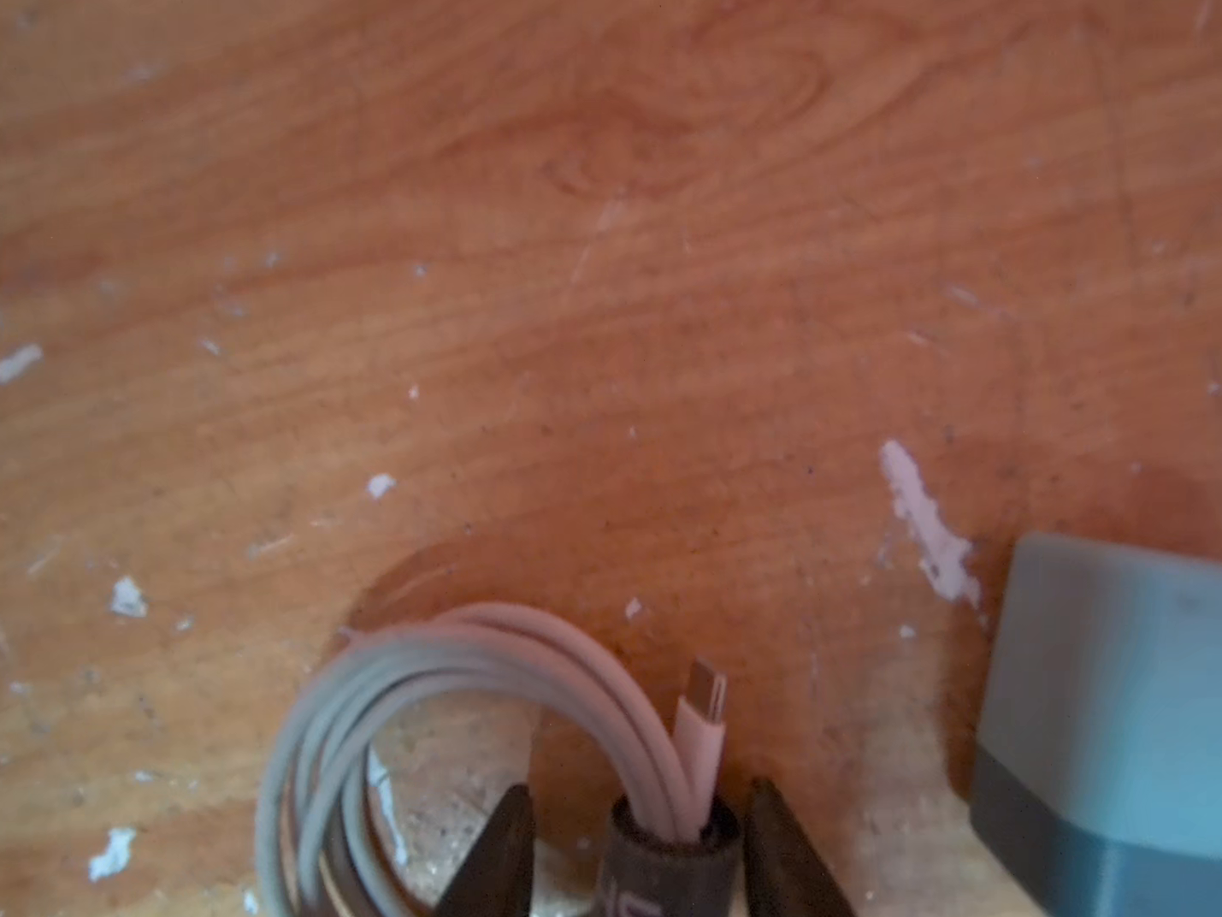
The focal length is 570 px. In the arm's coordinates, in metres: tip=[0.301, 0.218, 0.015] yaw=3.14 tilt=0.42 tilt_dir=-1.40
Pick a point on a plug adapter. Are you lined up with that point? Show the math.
Plug adapter: at (1203, 772)
Where the gripper would land: (645, 814)
Error right in the image: about 0.070 m
Error up in the image: about 0.020 m
Image right, in the arm's axes = (cos(yaw), sin(yaw)) = (cos(3.14), sin(3.14)) = (-1.000, 0.002)
Image up, in the arm's axes = (-sin(yaw), cos(yaw)) = (-0.002, -1.000)
Move = error right * image right + error up * image up = 0.070 * (-1.000, 0.002) + 0.020 * (-0.002, -1.000) = (-0.070, -0.020) m
Goal = tip + move = (0.301, 0.218) + (-0.070, -0.020) = (0.231, 0.198) m
Length of the move = sqrt((-0.070)^2 + (-0.020)^2) = 0.073 m
Lined up (within 0.02 m)? 0.073 >= 0.02, so no
